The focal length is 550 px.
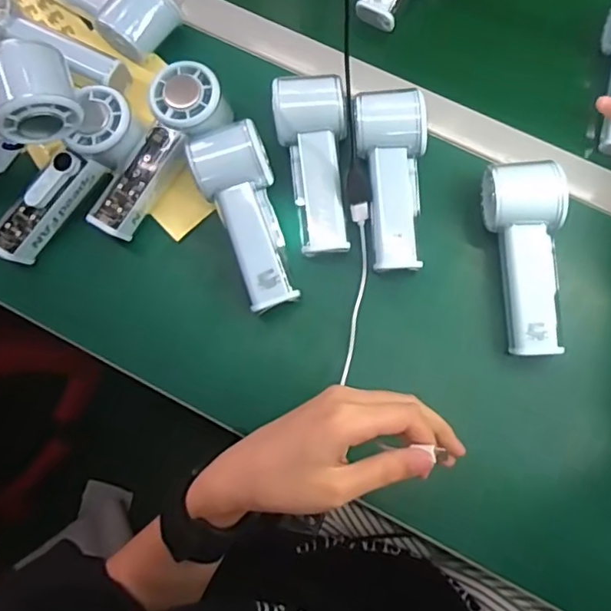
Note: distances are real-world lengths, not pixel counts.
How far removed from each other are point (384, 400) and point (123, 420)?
3.219ft

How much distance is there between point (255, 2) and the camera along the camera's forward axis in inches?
43.16

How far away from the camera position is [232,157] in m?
0.43

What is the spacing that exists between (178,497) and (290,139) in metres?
0.27

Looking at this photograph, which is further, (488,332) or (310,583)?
(310,583)

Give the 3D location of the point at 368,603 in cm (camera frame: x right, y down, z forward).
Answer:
(6.2, 26.4, 55.5)

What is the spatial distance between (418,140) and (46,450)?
3.188 ft

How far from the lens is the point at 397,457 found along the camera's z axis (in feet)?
1.09

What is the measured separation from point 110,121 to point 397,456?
33.0cm

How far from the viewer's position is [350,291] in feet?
1.51

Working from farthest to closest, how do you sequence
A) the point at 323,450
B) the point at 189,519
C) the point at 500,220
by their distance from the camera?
the point at 500,220, the point at 189,519, the point at 323,450

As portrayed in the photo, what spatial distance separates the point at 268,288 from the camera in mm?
436

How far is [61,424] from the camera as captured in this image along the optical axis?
3.706 feet

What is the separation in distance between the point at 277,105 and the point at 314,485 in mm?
280

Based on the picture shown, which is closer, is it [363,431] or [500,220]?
[363,431]

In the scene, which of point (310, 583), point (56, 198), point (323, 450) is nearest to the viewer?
point (323, 450)

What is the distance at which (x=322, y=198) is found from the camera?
443 mm

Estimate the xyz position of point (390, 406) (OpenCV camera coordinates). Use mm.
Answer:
(52, 57, 334)

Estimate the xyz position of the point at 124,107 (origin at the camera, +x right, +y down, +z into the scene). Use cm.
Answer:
(-14.5, -16.1, 44.1)

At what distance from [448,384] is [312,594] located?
232 millimetres

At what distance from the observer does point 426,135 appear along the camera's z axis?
1.398ft

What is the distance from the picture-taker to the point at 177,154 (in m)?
0.46

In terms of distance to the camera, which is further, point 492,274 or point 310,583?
point 310,583
